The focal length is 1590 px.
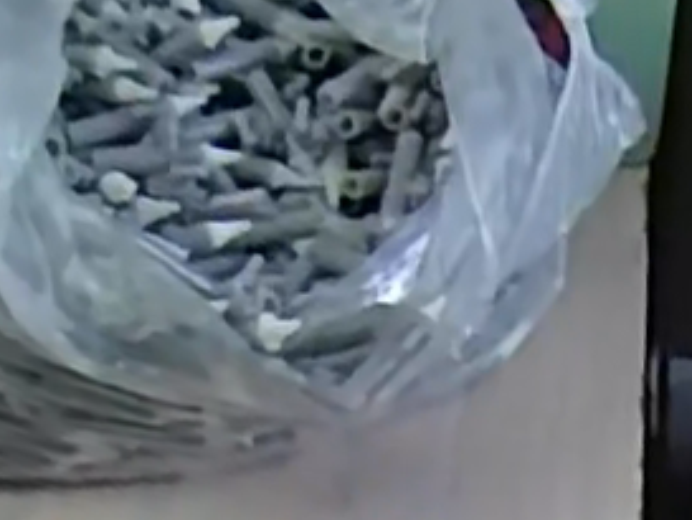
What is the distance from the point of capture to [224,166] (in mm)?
542

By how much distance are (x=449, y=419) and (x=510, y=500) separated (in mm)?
49

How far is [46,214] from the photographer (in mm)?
465

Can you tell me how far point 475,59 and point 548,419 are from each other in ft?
0.44

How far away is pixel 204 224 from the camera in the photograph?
1.668ft

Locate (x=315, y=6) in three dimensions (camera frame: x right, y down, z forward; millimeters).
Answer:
(-11, -92, 577)

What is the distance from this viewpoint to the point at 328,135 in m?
0.55

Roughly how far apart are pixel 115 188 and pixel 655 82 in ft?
1.09

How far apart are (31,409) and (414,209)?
0.14 metres

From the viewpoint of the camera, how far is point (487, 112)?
0.54 meters

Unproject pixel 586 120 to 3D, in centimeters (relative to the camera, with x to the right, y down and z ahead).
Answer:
(8.2, -4.7, 53.7)

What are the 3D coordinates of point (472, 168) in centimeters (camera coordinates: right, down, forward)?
(4.1, -3.0, 51.8)

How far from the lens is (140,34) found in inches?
21.91

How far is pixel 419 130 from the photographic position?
0.55 meters

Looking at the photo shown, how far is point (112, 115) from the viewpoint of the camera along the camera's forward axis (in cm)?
53.3

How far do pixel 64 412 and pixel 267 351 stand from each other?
0.09m

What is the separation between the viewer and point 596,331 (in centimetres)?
62.3

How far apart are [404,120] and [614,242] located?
0.16 meters
